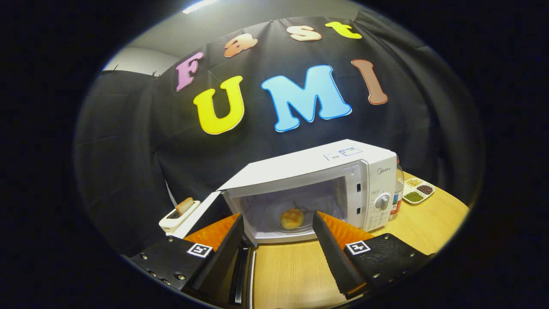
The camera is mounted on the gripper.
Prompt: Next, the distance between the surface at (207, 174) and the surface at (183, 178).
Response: 7.4 in

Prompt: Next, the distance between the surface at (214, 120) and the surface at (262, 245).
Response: 26.6 in

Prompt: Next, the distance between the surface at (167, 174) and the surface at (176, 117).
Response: 16.9 in

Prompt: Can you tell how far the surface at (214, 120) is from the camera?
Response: 25.6 in

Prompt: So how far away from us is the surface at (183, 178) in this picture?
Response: 28.1 in

